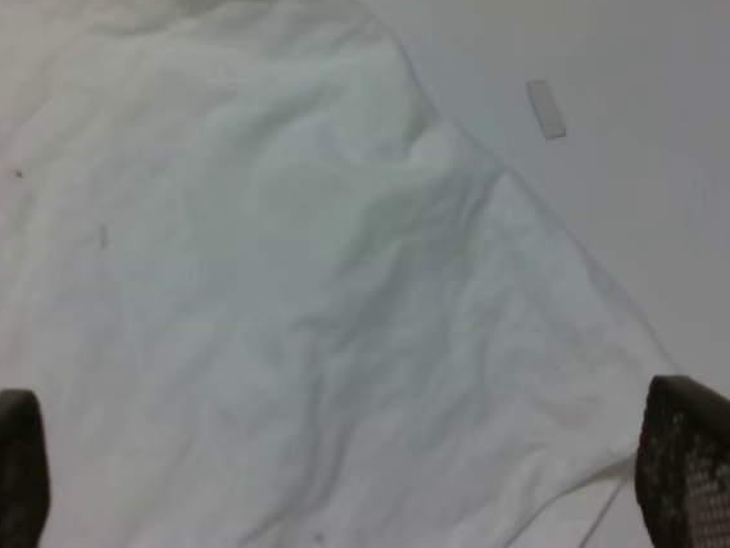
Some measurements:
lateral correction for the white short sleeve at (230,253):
left
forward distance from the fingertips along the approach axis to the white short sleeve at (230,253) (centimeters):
21
